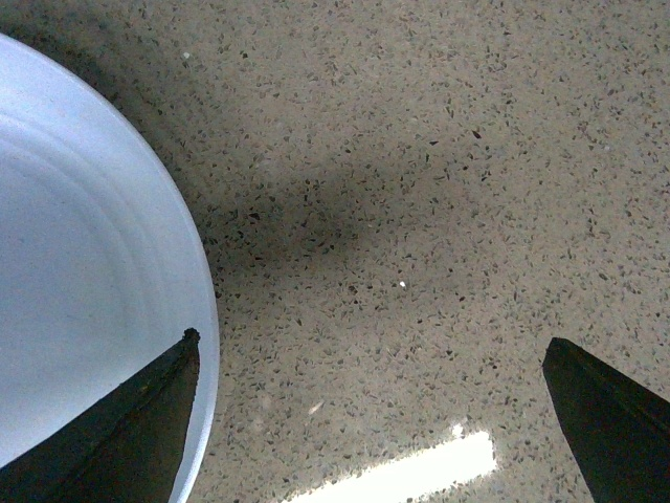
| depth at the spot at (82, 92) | 13.4 cm |
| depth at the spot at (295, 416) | 15.7 cm |
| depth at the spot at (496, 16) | 18.0 cm |
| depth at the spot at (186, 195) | 15.9 cm |
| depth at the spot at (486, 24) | 17.9 cm |
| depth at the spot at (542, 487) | 16.7 cm |
